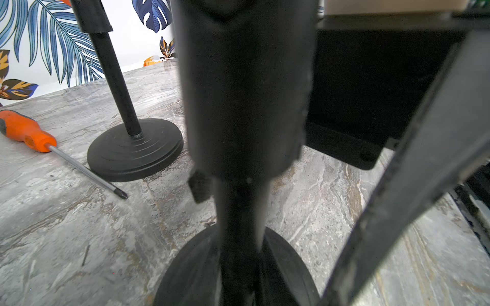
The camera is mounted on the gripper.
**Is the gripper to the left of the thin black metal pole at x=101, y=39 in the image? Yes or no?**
No

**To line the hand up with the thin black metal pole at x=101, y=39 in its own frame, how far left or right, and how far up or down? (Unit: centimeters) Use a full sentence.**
The alignment correction needed for the thin black metal pole at x=101, y=39 in the gripper's frame is 13.0 cm to the left and 9.7 cm up.

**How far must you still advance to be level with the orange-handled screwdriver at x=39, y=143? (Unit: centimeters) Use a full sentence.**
The forward offset of the orange-handled screwdriver at x=39, y=143 from the gripper's fingertips along the gripper's pointing direction is 13.2 cm.

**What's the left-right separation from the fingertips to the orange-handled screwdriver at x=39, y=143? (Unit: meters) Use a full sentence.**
The lateral shift required before the jaws line up with the orange-handled screwdriver at x=39, y=143 is 0.256 m to the left.

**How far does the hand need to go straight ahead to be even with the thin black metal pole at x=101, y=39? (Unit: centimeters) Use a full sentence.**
Moving straight along its axis, the tool tip reaches the level of the thin black metal pole at x=101, y=39 after 12.1 cm.

